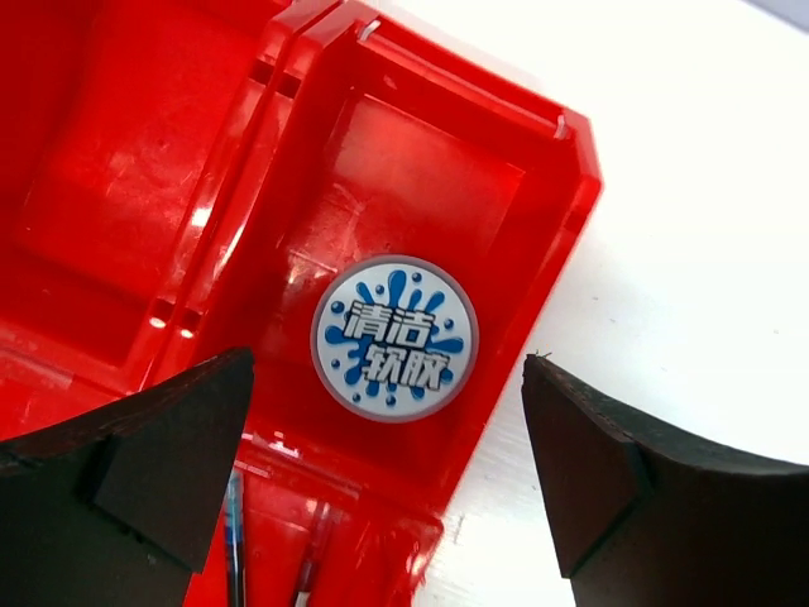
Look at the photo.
What's the approach distance from the fingertips to the red four-compartment plastic tray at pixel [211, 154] in mm? Number only. 64
left shift needed to align gripper with the red four-compartment plastic tray? Reply YES or NO. YES
